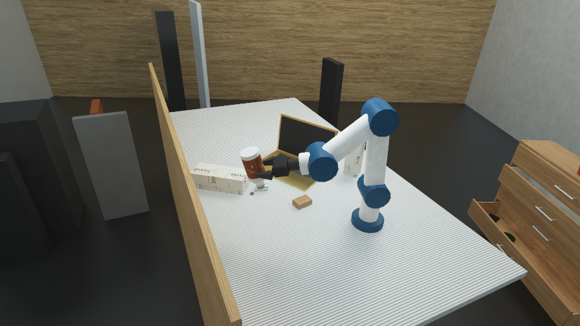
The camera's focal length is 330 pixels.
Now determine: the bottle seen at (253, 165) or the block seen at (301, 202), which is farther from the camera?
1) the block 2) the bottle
1
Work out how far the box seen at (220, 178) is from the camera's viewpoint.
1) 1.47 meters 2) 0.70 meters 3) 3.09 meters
1
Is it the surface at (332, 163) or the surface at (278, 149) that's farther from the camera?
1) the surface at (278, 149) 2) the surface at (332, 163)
1
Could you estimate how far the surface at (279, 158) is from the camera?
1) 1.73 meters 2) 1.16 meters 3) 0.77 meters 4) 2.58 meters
2
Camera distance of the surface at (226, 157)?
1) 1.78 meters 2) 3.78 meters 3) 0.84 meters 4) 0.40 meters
1
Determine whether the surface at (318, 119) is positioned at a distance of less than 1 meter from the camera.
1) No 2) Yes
1
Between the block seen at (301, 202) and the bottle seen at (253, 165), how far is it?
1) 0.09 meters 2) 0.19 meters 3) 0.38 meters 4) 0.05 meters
3
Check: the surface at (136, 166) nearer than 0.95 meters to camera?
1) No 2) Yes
1
